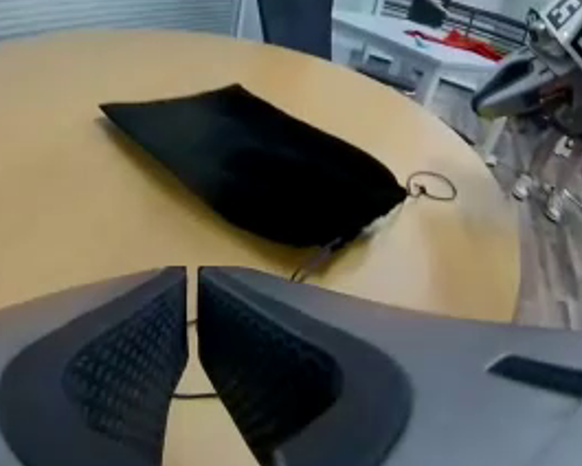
<question>Estimate, in the real 3D scene, the distance from the flat black drawstring bag at x=255, y=161 to the surface at x=31, y=86. I need it in cm. No need to be exact. Digits only.</question>
<answer>37</answer>
<question>the surface at x=91, y=245 vs the surface at x=31, y=86, which is further away</question>
<answer>surface at x=31, y=86</answer>
<question>Is the flat black drawstring bag at x=255, y=161 more in the foreground than the surface at x=220, y=95? True or false?</question>
<answer>True.</answer>
<question>depth from camera for the surface at x=216, y=20
I need it in cm. No need to be exact. Digits only.</question>
<answer>111</answer>
